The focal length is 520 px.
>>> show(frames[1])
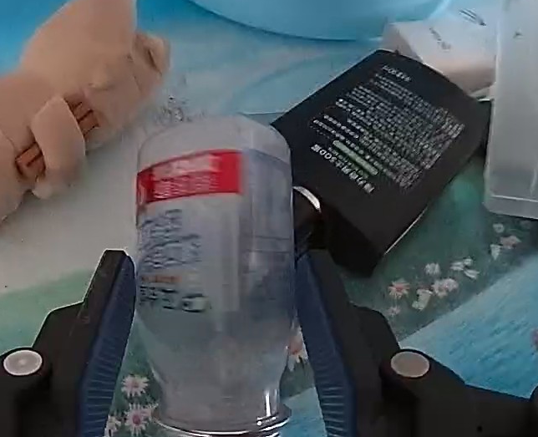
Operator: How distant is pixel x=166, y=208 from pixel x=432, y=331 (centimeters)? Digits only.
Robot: 10.0
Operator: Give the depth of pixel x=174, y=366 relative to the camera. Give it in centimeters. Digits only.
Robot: 10.9
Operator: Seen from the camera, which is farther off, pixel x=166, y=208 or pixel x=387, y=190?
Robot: pixel x=387, y=190
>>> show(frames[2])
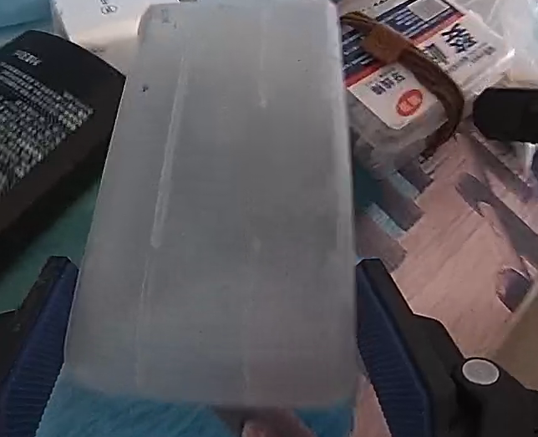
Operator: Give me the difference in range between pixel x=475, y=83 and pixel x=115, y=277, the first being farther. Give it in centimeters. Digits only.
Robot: 5.5
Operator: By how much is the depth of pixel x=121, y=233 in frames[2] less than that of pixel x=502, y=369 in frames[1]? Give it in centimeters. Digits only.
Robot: 3.7
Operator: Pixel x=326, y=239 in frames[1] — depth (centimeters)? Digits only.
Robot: 16.3
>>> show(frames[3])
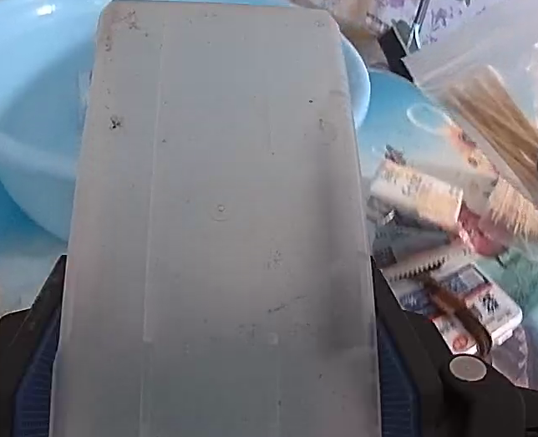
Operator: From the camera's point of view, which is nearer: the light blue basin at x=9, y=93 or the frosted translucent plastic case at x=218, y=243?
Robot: frosted translucent plastic case
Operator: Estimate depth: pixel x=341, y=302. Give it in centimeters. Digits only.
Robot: 10.7
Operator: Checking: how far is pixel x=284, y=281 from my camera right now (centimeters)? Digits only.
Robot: 10.7
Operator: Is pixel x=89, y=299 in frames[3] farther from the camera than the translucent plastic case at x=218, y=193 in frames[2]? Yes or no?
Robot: no
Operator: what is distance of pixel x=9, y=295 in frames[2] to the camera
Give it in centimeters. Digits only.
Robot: 13.2
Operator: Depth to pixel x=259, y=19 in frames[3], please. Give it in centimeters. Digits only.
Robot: 13.7
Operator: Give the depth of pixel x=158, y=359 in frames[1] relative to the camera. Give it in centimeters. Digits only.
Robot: 11.2
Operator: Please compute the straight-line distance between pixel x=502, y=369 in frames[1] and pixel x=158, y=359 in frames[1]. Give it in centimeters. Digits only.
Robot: 11.4
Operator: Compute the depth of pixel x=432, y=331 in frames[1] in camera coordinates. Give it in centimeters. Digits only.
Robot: 16.2
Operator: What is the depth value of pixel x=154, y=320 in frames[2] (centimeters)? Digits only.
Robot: 10.9
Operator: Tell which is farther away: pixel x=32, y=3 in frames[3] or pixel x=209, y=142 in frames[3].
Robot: pixel x=32, y=3 in frames[3]
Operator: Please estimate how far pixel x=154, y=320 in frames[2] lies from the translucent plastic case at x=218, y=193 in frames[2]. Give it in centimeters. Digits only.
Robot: 3.3
